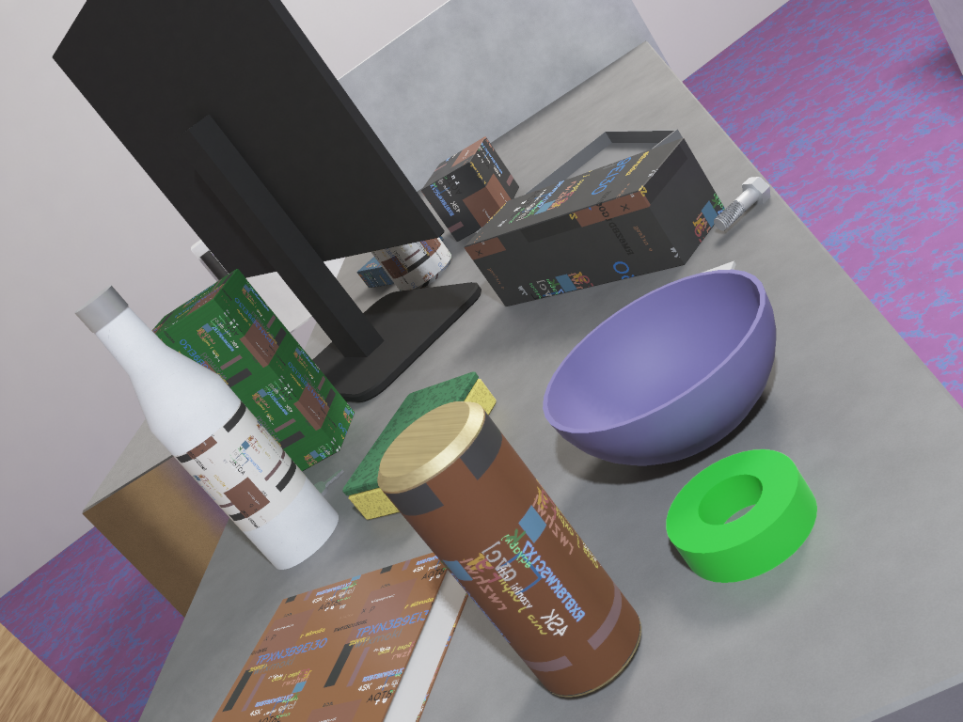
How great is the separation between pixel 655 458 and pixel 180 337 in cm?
46.0

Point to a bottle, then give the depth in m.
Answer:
(215, 437), 0.683 m

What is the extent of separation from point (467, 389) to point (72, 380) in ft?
12.34

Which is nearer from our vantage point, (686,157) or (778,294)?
(778,294)

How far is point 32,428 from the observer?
4101mm

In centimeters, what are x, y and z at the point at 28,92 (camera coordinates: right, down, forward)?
(-171.6, -101.8, 379.9)

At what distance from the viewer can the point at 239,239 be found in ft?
3.59

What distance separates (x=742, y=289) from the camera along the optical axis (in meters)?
0.56

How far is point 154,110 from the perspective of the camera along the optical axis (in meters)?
1.00

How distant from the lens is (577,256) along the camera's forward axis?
802 mm

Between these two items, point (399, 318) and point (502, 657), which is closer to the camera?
point (502, 657)

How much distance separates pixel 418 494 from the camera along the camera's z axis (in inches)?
15.35

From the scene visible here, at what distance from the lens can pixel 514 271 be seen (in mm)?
860

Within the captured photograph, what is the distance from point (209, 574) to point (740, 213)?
0.50 m

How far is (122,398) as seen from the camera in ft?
13.65

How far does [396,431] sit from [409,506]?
33.4 cm

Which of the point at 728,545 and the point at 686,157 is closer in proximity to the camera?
the point at 728,545

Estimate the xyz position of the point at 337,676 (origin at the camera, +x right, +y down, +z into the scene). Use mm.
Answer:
(-76, 165, 526)
